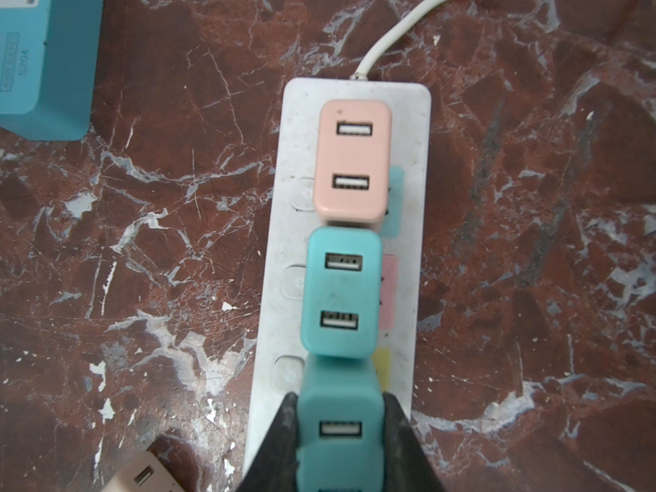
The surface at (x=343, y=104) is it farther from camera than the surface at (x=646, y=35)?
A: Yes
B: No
B
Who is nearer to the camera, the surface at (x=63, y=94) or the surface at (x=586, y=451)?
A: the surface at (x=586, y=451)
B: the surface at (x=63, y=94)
A
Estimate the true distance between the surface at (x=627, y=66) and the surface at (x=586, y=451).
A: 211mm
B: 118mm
A
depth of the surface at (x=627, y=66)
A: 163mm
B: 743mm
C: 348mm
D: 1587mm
A
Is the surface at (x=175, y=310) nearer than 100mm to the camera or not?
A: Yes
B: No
B
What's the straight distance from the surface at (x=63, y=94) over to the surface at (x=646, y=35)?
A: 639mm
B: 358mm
B
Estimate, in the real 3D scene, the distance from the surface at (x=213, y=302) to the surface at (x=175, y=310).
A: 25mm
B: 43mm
A
